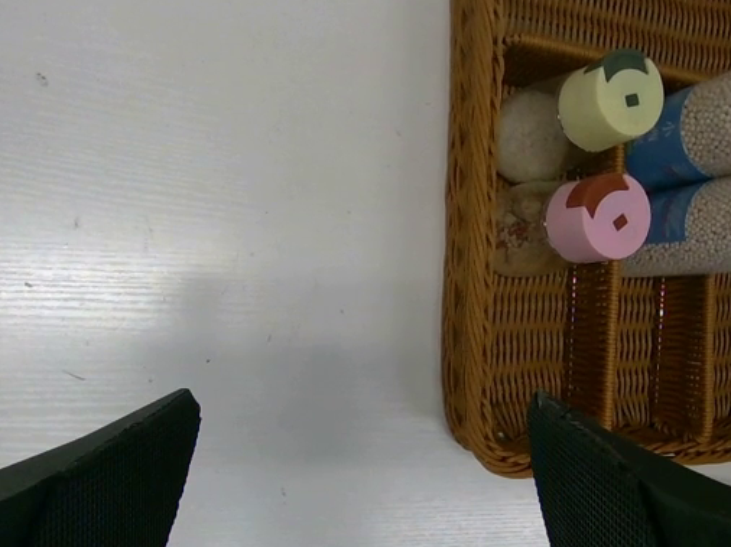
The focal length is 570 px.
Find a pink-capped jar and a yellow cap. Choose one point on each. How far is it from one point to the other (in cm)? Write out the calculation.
Pink-capped jar: at (591, 220), depth: about 29.9 cm
Yellow cap: at (610, 101), depth: about 29.9 cm
Gap across the image: about 6.4 cm
Depth gap = 29.9 - 29.9 = 0.0 cm
Total distance = sqrt(gap across the image^2 + depth gap^2) = sqrt(6.4^2 + 0.0^2) = 6.4 cm
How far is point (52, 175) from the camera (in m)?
0.320
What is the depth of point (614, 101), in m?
0.300
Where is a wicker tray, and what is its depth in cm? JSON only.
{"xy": [694, 365], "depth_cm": 41.3}
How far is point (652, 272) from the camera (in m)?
0.394
